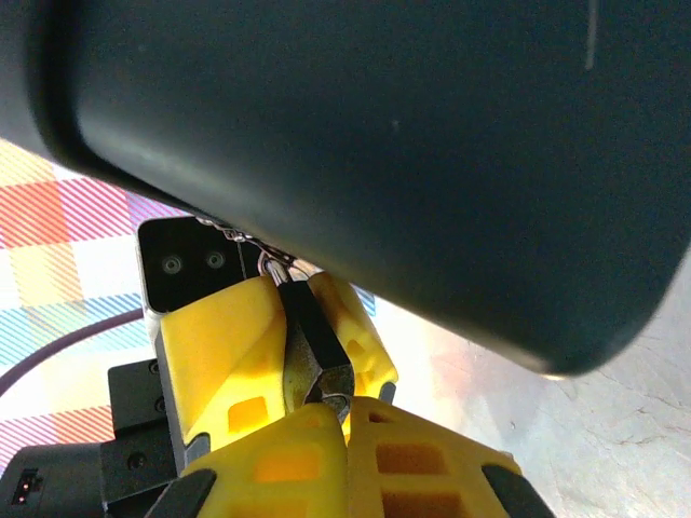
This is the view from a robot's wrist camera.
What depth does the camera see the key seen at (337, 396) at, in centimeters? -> about 8.9 centimeters
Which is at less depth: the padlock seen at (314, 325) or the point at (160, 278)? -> the padlock seen at (314, 325)
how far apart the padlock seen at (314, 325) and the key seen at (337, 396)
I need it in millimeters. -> about 17 millimeters
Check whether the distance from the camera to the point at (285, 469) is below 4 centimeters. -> nope
